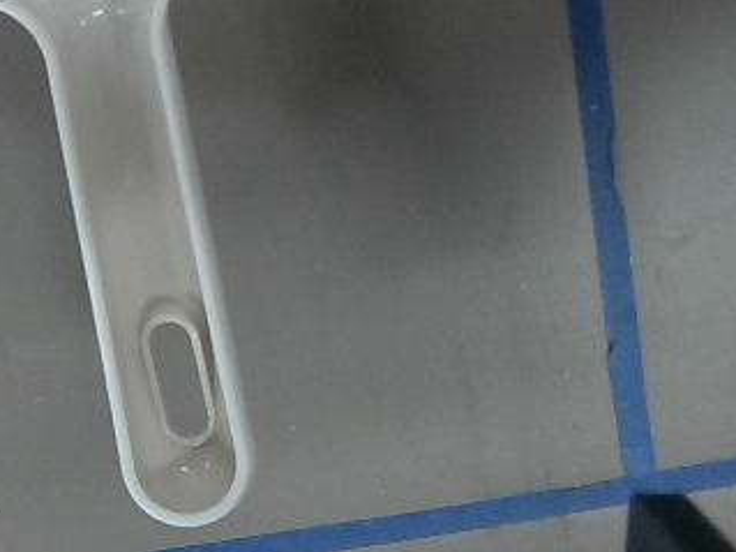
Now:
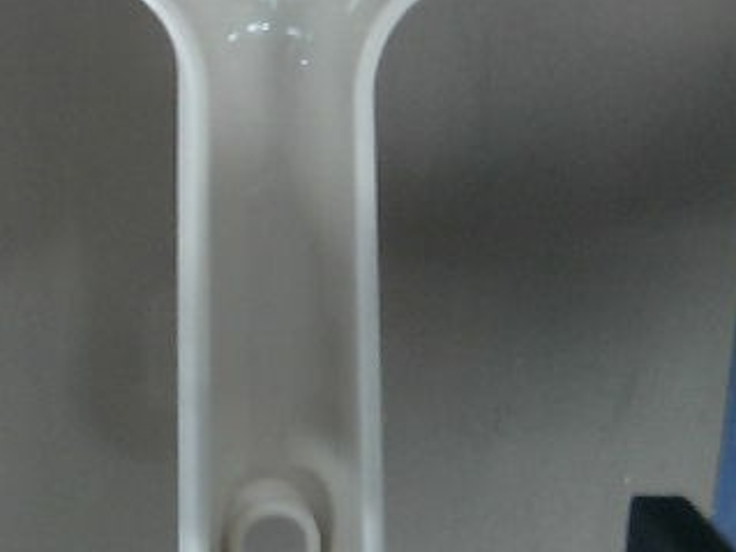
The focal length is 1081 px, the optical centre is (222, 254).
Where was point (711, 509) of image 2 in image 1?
[602, 302]
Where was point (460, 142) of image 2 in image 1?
[325, 52]
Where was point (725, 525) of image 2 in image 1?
[616, 309]
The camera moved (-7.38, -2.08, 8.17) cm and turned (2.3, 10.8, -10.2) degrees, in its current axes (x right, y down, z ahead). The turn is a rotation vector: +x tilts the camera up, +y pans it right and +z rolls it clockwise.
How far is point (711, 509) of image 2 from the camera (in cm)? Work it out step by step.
Same point in image 1: (602, 302)
Lens distortion: small
With the camera's turn undone = (602, 302) rotated by (-2.3, -10.8, 10.2) degrees = (369, 389)
Shift in x = 369 - 711 = -342 px
Pixels from centre = 369 - 222 = 147 px
Depth = (focal length * move right - pixels from centre * move ahead) / shift = (1081 * (-7.38) - 147 * 8.17) / (-342) = (-7977.78 - 1200.99) / (-342) = -9178.77 / (-342) = 26.8 cm
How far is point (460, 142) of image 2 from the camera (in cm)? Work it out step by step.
Same point in image 1: (325, 52)
Lens distortion: small
With the camera's turn undone = (325, 52) rotated by (-2.3, -10.8, 10.2) degrees = (152, 100)
Shift in x = 152 - 460 = -308 px
Pixels from centre = 152 - 222 = -70 px
Depth = (focal length * move right - pixels from centre * move ahead) / shift = (1081 * (-7.38) - (-70) * 8.17) / (-308) = (-7977.78 - (-571.9)) / (-308) = -7405.88 / (-308) = 24.0 cm
